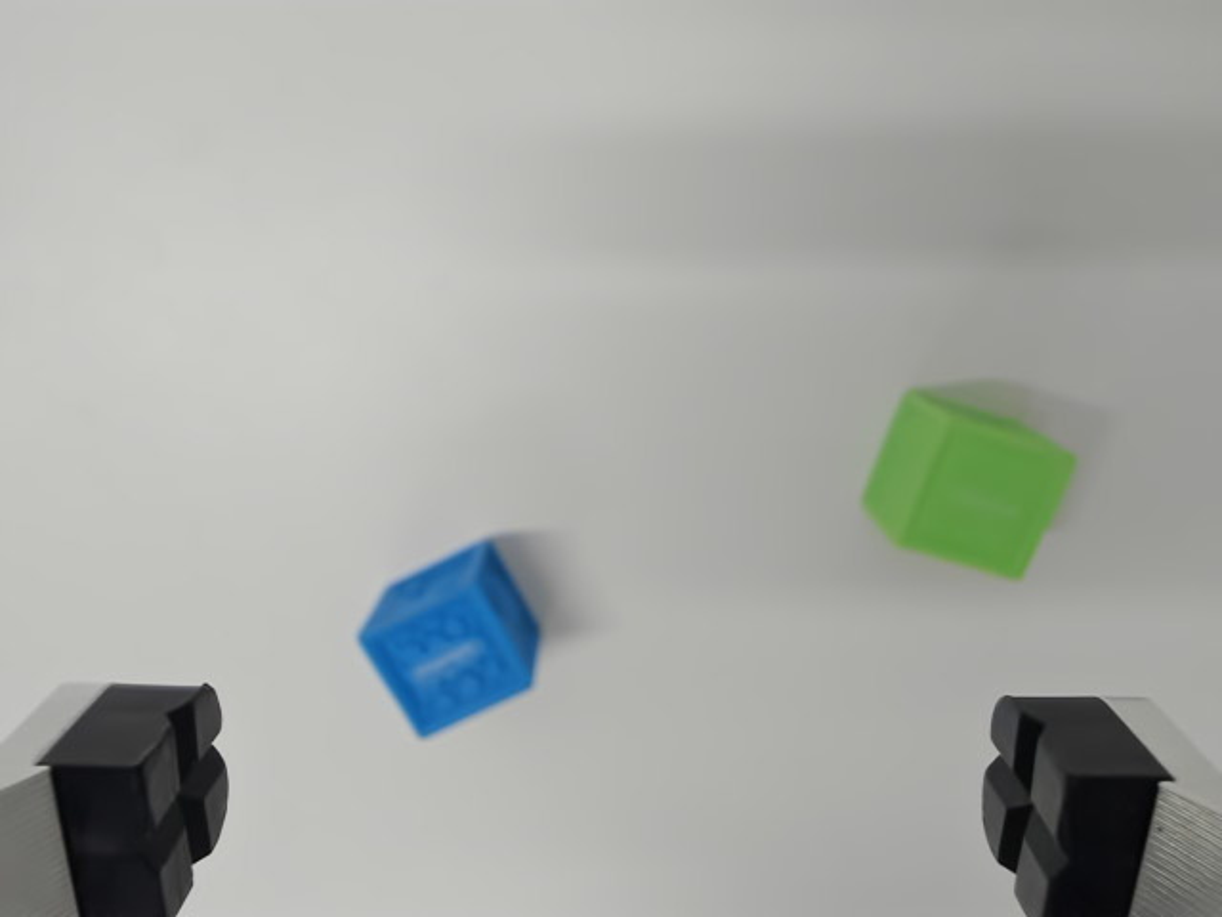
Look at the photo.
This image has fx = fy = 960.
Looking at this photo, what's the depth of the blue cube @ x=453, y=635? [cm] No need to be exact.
39 centimeters

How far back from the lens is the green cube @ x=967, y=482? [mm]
375 millimeters

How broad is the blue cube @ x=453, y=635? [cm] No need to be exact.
7 centimeters

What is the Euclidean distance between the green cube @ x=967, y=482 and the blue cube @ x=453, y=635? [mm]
212 millimeters

